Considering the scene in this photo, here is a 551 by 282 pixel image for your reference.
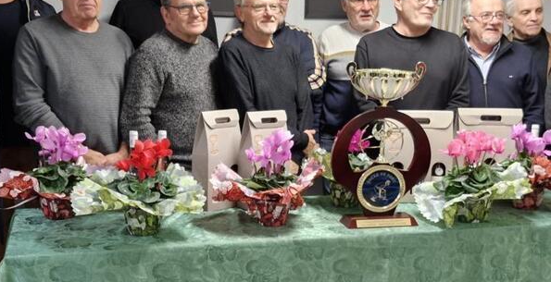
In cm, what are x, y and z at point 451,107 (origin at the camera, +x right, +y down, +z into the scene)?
(74, -14, 284)

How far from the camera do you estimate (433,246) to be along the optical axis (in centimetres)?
205

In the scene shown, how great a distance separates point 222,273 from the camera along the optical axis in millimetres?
1943

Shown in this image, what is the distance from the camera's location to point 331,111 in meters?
3.28

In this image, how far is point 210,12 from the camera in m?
3.56

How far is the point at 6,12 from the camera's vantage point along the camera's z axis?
306cm

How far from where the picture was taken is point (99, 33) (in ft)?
9.10

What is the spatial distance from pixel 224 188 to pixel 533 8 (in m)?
1.99

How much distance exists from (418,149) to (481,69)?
1.09 meters

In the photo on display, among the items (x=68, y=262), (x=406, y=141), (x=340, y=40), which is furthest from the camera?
(x=340, y=40)

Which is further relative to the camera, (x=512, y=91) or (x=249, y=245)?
(x=512, y=91)

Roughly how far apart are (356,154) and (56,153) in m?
0.92

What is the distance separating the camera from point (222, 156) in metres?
2.19

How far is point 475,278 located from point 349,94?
1.34 meters

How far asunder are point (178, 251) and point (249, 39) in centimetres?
104

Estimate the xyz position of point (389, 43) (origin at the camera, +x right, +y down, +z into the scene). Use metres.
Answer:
(0.48, -0.41, 2.87)

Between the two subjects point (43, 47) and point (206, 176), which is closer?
point (206, 176)

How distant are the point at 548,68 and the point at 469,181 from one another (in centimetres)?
141

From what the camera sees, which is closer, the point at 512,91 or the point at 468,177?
the point at 468,177

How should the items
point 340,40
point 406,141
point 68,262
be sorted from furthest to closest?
point 340,40 → point 406,141 → point 68,262

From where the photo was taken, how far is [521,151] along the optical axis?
89.8 inches

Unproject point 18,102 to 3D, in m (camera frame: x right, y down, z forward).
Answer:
(-0.97, -0.15, 2.67)

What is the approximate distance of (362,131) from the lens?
214 cm
